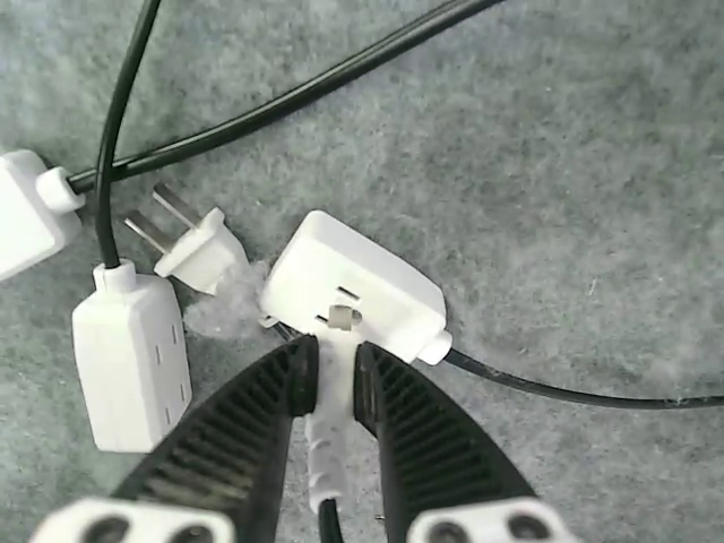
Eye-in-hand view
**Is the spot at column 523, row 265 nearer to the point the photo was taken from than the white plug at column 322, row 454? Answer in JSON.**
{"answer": false}

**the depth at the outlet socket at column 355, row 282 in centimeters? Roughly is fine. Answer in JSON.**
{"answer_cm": 14}

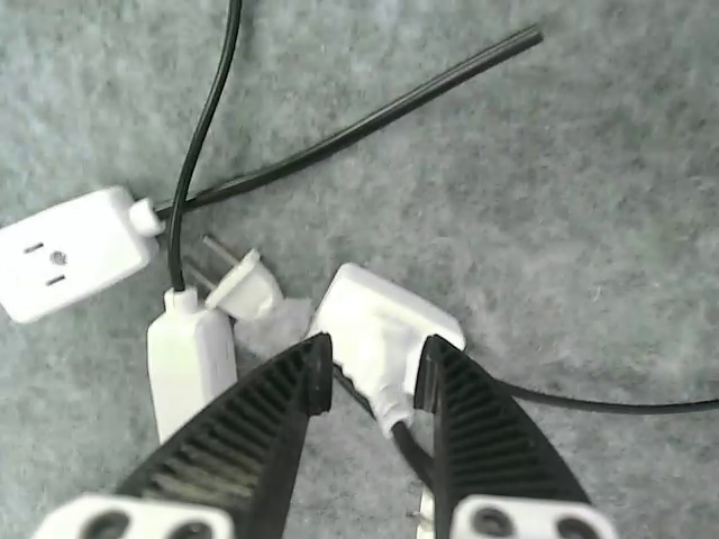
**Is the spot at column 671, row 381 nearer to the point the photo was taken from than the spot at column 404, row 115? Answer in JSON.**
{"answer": false}

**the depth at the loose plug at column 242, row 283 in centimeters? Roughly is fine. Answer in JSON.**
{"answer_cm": 17}

